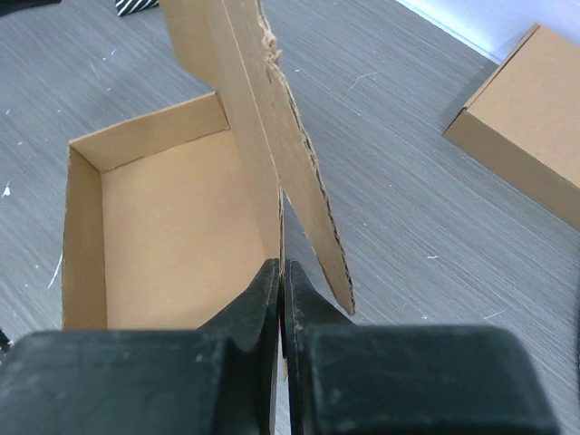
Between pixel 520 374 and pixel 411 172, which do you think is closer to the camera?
pixel 520 374

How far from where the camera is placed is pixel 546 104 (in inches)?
16.67

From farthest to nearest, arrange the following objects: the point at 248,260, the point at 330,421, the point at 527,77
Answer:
the point at 527,77
the point at 248,260
the point at 330,421

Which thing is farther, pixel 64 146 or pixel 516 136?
pixel 64 146

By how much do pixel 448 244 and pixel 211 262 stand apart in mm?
283

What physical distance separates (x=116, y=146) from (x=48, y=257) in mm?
155

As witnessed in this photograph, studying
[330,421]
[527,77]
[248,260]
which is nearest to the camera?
[330,421]

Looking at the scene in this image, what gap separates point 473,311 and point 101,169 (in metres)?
0.476

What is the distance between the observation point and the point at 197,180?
43.4 cm

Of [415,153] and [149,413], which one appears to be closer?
[149,413]

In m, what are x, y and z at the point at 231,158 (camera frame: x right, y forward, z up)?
(-0.066, 0.442, 0.079)

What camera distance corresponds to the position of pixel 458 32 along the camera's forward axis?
54.0 cm

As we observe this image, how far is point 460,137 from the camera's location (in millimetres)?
459

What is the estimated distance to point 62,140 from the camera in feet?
1.540

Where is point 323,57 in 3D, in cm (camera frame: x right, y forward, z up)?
(5.7, 52.0, 24.1)

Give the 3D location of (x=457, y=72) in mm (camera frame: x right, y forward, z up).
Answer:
(251, 514, 218)

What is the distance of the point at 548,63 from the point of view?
44.2cm

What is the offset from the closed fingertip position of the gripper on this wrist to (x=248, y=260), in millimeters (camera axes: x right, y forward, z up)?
(-39, 251, -26)

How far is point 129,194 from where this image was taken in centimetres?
43.4

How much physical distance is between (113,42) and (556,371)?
2.342 feet

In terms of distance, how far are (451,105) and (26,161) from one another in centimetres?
57.8

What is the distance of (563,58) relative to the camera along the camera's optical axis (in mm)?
445

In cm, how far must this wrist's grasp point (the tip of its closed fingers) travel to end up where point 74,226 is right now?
30.7

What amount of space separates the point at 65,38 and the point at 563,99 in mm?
683

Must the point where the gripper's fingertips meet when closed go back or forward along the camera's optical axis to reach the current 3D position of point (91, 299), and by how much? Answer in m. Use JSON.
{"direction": "forward", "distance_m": 0.217}

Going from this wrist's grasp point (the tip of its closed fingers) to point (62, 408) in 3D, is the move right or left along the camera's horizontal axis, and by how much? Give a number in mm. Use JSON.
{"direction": "left", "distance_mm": 17}

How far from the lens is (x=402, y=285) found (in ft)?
1.356
